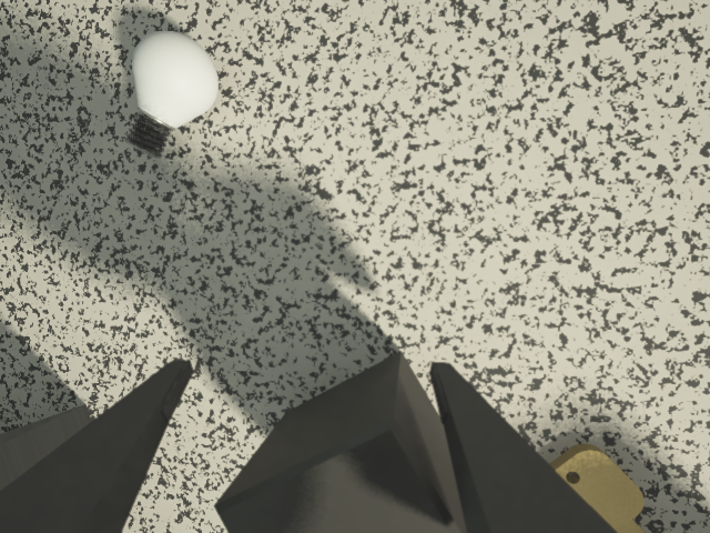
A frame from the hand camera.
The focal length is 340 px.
[request] Is the cube at (351, 463) more than 0.17 metres from where the picture was taken? Write 1 for yes and 0 for no.
[reply] 0
[request] 0.055 metres — is the point at (433, 240) closer than that to the camera? Write 1 for yes and 0 for no.
[reply] 0
[request] From the bulb at (169, 88), how far is the key at (601, 485)? A rough figure will do.
[reply] About 0.18 metres, straight-line.
[request] Looking at this photo, what's the depth of the key at (601, 485)? A rough figure will do.
[reply] Approximately 0.10 metres.
[request] Check which of the bulb at (169, 88) and the point at (107, 88) is farther from the camera.
[reply] The point at (107, 88) is the farther one.
[request] Which has the larger depth value, the point at (161, 299) or the point at (648, 288)?
[reply] That's the point at (161, 299).
[request] Camera-to-point at (104, 213) range? A rough figure will do.
[reply] About 0.13 metres from the camera.
[request] I'd like the distance from the camera to the point at (253, 275). A rough figure will do.
[reply] Approximately 0.12 metres.
